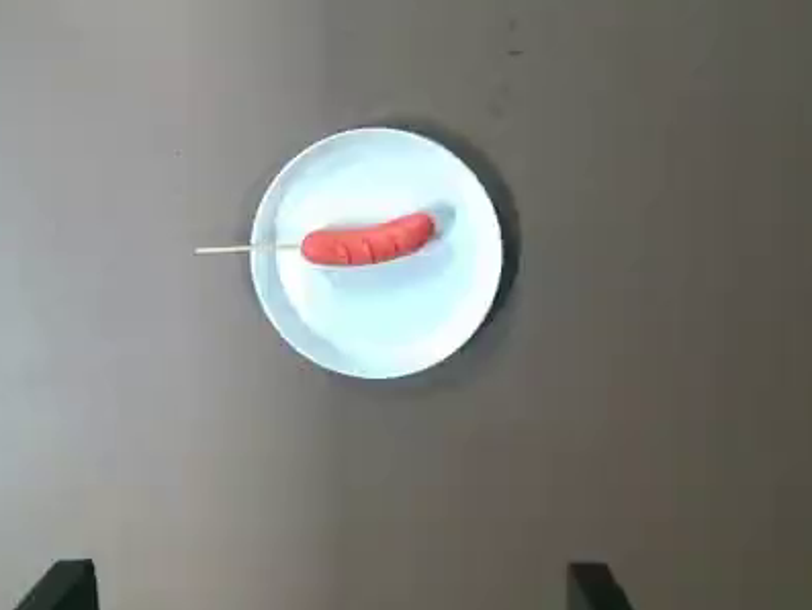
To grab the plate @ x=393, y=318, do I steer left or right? Right.
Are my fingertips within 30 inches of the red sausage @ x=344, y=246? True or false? True.
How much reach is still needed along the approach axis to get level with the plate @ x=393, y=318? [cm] Approximately 44.8 centimetres.
